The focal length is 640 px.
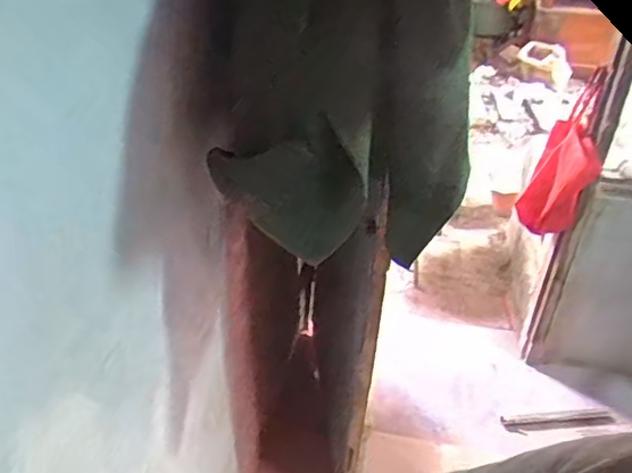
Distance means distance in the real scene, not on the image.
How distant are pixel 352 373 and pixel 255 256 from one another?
1.225ft

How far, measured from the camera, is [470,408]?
206.3 centimetres

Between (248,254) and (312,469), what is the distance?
0.631m

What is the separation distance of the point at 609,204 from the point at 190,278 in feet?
3.839

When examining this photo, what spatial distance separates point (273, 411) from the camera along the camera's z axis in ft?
5.175

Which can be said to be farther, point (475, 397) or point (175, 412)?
point (475, 397)

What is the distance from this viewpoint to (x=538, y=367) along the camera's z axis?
2156 millimetres

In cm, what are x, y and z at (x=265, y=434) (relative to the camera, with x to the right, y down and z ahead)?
(-12.5, 49.2, 158.1)

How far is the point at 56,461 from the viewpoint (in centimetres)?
70.2

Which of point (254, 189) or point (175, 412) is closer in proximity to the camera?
point (254, 189)

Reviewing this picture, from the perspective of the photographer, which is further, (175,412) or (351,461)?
(351,461)

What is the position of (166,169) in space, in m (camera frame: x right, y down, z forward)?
(-0.275, -0.122, 1.173)

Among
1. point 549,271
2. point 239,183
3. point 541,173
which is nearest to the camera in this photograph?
point 239,183

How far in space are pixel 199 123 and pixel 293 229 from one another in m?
0.240

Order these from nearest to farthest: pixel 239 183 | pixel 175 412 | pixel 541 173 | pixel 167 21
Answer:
pixel 167 21
pixel 239 183
pixel 175 412
pixel 541 173

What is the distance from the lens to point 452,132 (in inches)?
39.91

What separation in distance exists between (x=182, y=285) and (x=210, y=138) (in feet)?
1.270

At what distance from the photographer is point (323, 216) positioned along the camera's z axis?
1040 millimetres

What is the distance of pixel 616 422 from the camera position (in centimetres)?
201.5

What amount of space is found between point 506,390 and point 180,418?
4.226 feet

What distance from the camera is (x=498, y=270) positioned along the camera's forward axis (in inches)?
102.98

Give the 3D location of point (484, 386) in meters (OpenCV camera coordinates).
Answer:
(0.560, 0.496, 2.115)

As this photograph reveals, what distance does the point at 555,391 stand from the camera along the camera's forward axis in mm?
2080
